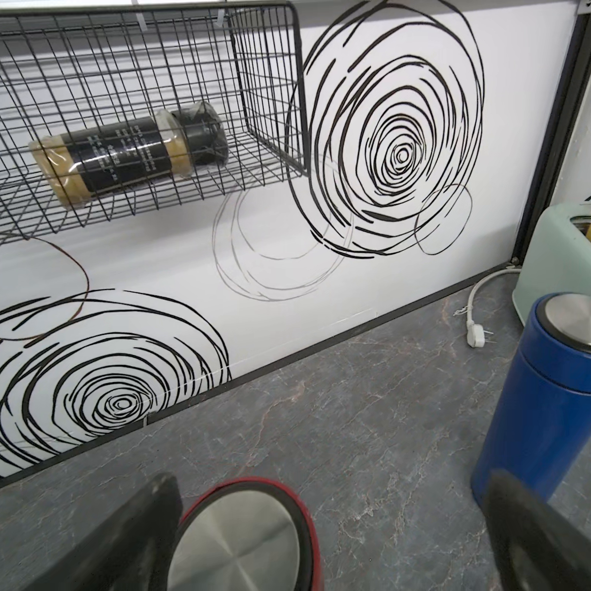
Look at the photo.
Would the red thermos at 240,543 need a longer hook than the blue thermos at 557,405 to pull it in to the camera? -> no
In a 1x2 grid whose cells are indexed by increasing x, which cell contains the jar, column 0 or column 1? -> column 0
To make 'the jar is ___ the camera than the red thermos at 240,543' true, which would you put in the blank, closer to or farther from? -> farther from
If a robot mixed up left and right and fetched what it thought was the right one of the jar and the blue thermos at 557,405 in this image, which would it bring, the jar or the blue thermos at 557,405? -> the jar
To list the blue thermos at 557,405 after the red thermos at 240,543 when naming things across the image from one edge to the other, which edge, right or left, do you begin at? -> left
